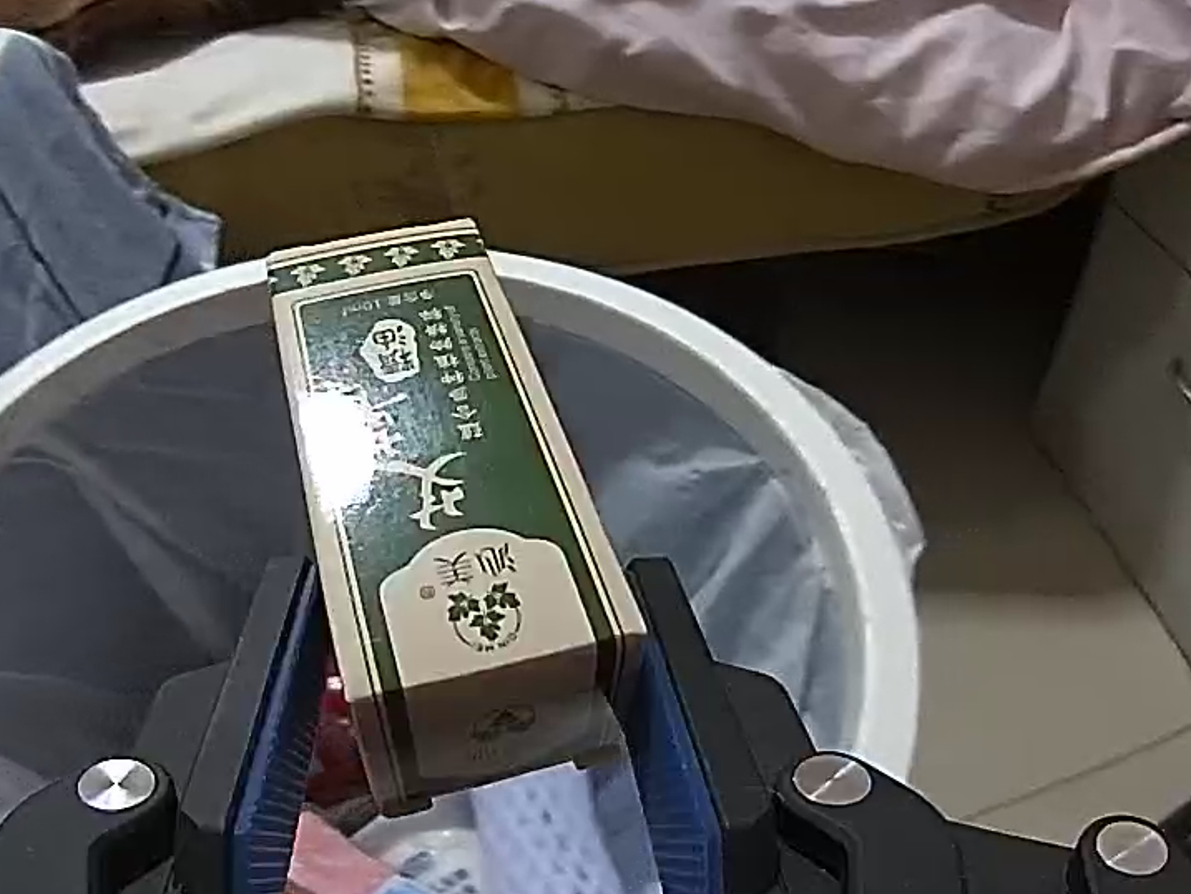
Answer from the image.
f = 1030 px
Operator: Distance from camera: which is greater, the white trash bin at (97, 512) or the carton at (475, 587)?
Robot: I think the white trash bin.
Operator: What width must the gripper clear to close on the carton at (475, 587)?
Robot: Approximately 2.9 cm.
Operator: Now find how far the carton at (475, 587) is from the white trash bin at (97, 512).
Robot: My estimate is 21.2 cm.
